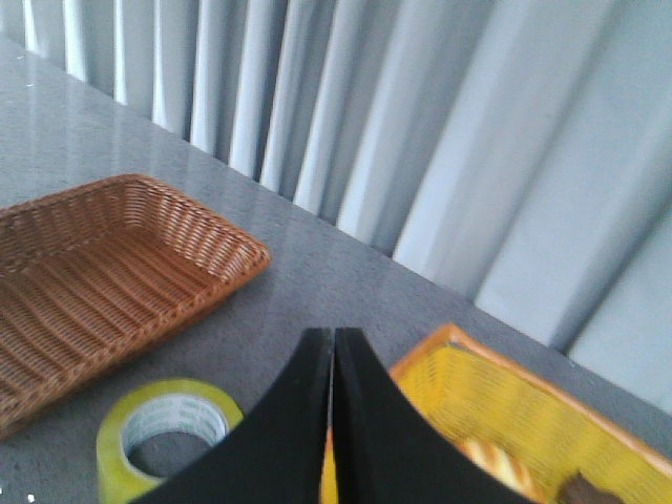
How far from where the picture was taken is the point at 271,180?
0.848 m

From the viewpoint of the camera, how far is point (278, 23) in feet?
2.450

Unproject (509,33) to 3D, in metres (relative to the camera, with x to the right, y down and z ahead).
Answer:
(0.199, -0.232, 0.585)

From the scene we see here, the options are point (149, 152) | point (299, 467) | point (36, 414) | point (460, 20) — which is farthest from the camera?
point (149, 152)

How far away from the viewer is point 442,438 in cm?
7.2

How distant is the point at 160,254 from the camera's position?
627 mm

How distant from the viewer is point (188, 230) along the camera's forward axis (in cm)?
63.6

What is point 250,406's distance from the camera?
1.641 ft

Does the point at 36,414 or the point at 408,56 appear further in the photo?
the point at 408,56

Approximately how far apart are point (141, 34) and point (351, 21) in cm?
40.3

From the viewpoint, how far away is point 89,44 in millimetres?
937

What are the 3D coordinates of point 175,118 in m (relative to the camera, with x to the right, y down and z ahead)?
(-0.274, -0.213, 0.909)

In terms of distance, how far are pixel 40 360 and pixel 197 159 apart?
0.447m

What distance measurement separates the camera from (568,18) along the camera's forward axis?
535 millimetres

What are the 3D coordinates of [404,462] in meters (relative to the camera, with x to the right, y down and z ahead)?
(0.009, 0.027, 0.064)

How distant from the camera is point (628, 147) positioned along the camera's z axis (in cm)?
53.7

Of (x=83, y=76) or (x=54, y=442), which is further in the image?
(x=83, y=76)

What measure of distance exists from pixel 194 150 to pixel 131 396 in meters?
0.520

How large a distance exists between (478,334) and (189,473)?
633 mm

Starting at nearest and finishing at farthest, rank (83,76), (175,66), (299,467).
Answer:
(299,467)
(175,66)
(83,76)

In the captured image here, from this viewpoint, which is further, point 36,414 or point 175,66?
point 175,66

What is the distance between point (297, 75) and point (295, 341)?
0.391 metres

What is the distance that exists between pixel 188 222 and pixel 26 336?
0.215 meters
